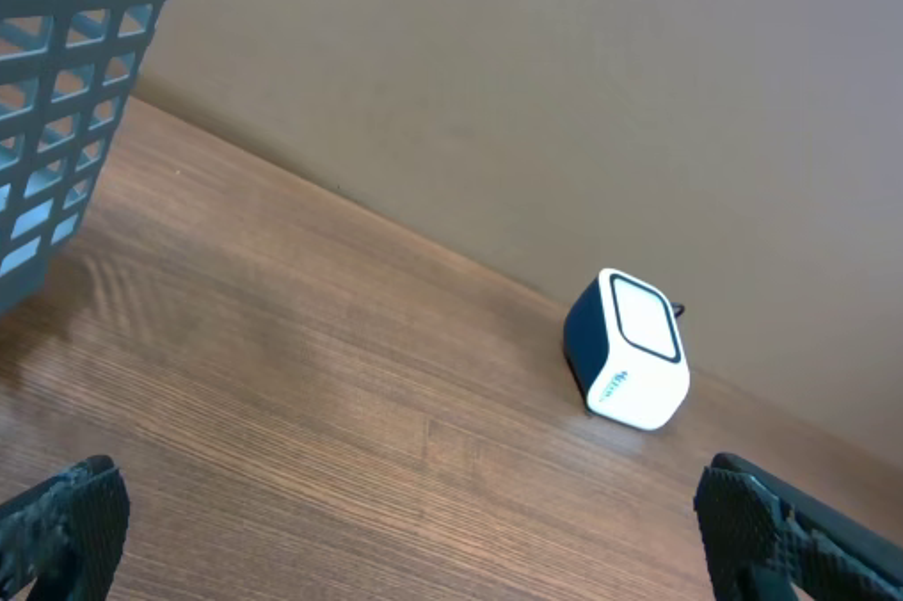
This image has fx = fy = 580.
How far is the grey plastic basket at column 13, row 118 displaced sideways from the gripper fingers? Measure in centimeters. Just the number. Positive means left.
14.0

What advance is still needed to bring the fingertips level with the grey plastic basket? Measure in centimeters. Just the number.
13.4

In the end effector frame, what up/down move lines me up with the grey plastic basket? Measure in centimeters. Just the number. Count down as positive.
-3.6

